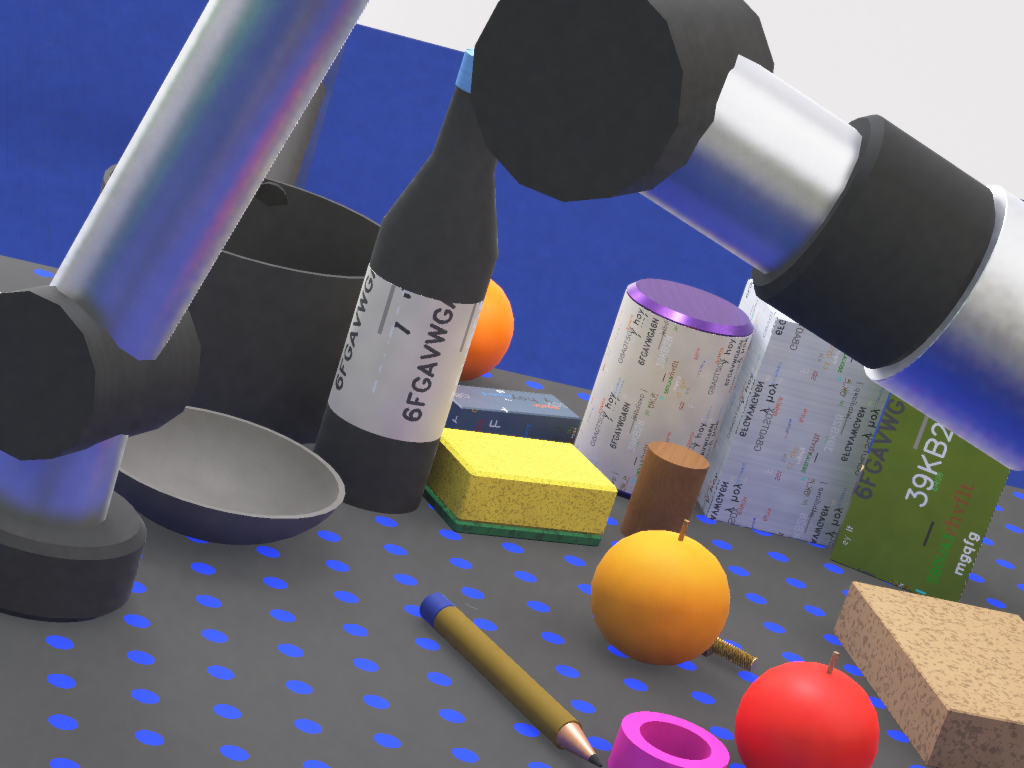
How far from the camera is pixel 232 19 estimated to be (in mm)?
948

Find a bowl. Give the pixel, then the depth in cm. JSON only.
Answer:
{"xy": [226, 479], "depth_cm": 121.7}

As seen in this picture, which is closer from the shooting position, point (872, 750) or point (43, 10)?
point (872, 750)

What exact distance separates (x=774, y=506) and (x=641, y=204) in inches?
141.46

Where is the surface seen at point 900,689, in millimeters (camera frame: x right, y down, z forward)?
(186, 147, 1204)

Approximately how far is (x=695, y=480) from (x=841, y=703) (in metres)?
0.269

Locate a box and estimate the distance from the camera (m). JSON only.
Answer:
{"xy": [512, 414], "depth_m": 1.404}

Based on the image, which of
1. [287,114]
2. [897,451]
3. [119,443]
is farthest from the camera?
[897,451]

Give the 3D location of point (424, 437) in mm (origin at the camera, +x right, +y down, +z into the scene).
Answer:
(-44, 27, 1249)

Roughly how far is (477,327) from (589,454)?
0.370 ft

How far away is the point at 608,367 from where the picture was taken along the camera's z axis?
1.383 meters

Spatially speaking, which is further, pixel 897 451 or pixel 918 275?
pixel 897 451

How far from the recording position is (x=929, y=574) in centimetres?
137.7

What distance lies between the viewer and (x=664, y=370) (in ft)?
4.459

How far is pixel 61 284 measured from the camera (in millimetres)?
1005

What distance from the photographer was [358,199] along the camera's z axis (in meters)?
4.338

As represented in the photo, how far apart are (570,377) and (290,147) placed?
7.505 ft

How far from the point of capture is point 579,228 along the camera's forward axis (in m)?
4.624

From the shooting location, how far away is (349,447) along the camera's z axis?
124.6cm
